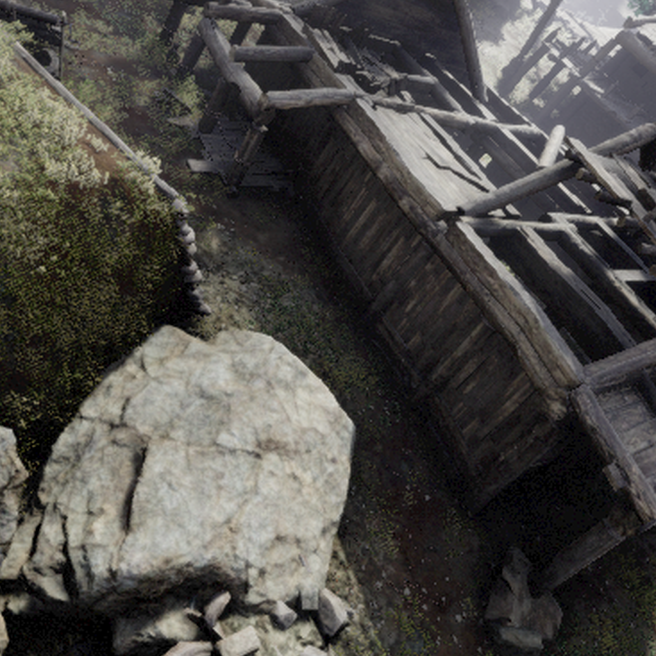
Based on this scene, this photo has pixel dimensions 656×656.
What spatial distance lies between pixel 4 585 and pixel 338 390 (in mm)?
7427

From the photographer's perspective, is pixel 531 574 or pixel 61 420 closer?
pixel 61 420

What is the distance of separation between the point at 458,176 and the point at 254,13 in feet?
25.8

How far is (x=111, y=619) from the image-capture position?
25.5 feet

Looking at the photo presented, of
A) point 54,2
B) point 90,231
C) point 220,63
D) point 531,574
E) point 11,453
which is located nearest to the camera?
point 11,453

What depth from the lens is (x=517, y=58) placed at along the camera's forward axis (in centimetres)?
2974

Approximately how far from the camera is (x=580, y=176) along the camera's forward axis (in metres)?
12.5

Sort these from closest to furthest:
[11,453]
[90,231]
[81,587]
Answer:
1. [11,453]
2. [81,587]
3. [90,231]

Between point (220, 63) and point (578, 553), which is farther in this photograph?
point (220, 63)

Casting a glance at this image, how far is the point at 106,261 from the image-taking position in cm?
925

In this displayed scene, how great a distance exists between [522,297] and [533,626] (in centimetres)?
636

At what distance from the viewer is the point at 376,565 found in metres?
10.7

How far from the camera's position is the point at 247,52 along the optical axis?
15.1 meters

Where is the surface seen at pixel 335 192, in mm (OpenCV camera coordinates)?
(145, -3656, 15549)

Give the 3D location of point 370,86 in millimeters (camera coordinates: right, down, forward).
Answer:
(1121, -6575, 15810)

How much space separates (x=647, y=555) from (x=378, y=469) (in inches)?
292

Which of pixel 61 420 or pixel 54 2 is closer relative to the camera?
pixel 61 420

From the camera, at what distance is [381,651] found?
385 inches

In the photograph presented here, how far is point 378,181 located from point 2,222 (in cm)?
897

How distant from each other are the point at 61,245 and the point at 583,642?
40.7ft

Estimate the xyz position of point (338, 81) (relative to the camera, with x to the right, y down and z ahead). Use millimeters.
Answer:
(235, -6506, 15260)

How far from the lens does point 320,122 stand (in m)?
15.8

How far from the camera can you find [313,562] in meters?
9.70
